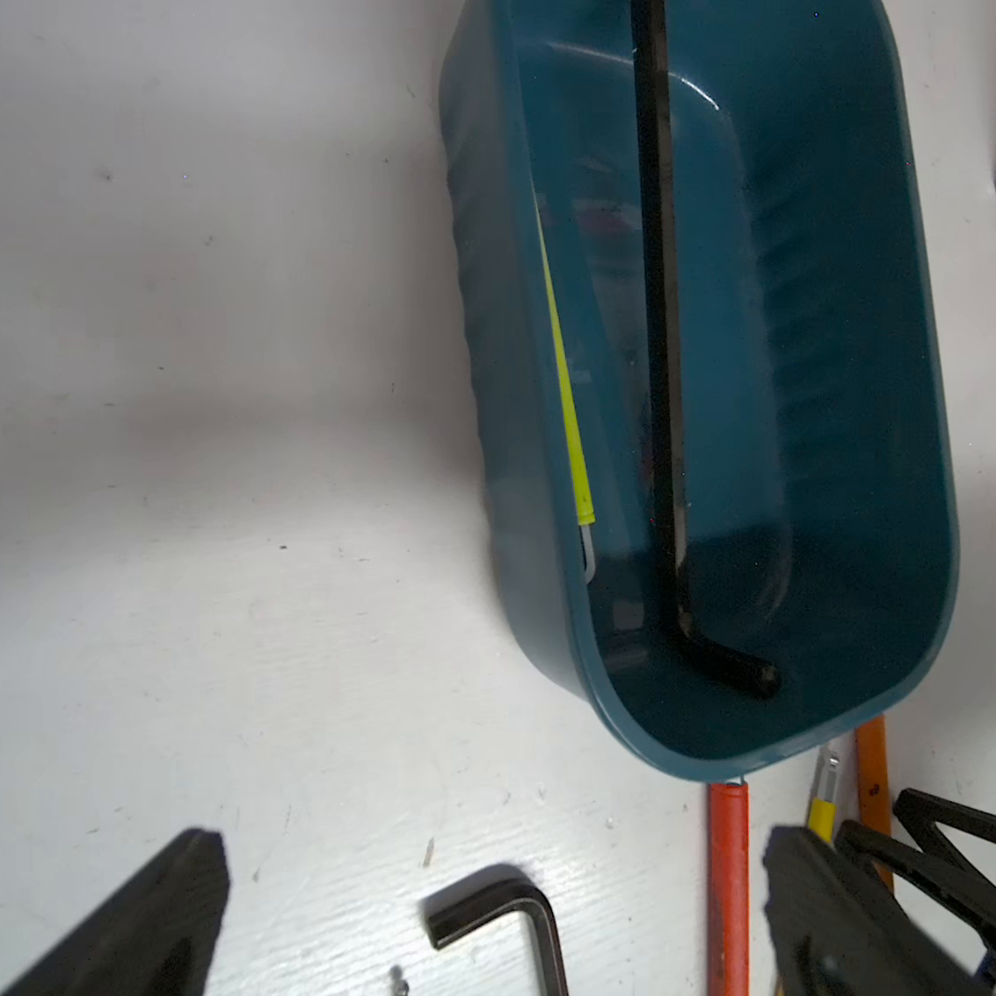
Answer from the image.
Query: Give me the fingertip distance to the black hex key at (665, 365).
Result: around 166 millimetres
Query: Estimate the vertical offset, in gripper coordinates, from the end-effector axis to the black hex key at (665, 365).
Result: 37 millimetres up
